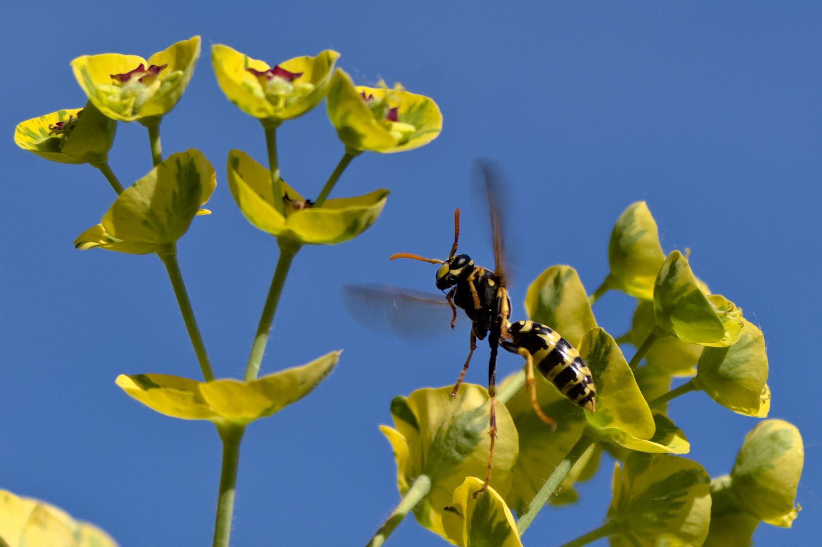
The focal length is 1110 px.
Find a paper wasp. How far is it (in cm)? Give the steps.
Pixel: (489, 317)
Edges: (407, 252), (590, 411)
Size in the image = √((590 − 407)² + (411 − 252)²) = 242 px
Actual size ≈ 1.9 cm
Distance = focal length × actual size / size in the image = 1110 × 1.9 / 242 = 8.7 cm
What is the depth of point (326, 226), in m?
0.064
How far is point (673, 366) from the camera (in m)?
0.091
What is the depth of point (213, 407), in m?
0.062
